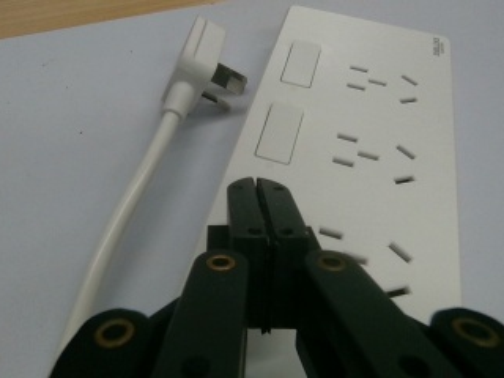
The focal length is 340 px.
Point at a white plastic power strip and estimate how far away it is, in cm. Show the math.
Position in the image: (347, 136)
Edge pixels: (251, 109), (456, 188)
Size in the image = sqrt((456 - 251)^2 + (188 - 109)^2) = 220 px
Actual size ≈ 8.5 cm
Distance = focal length * actual size / size in the image = 340 * 8.5 / 220 = 13.1 cm
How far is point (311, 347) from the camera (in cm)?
6.9
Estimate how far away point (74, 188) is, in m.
0.153
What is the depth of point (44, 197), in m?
0.150
